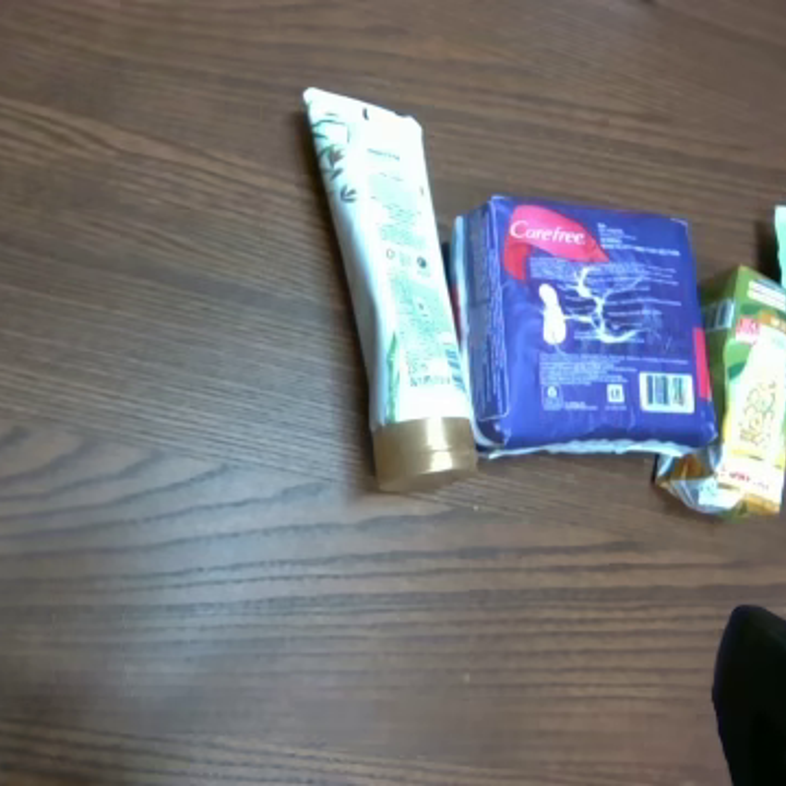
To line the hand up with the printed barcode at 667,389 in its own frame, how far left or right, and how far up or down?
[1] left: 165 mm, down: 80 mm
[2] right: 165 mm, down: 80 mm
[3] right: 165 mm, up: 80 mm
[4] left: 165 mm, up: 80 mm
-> [2] right: 165 mm, down: 80 mm
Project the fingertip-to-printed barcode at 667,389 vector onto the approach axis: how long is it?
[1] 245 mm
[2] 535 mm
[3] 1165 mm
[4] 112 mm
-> [1] 245 mm
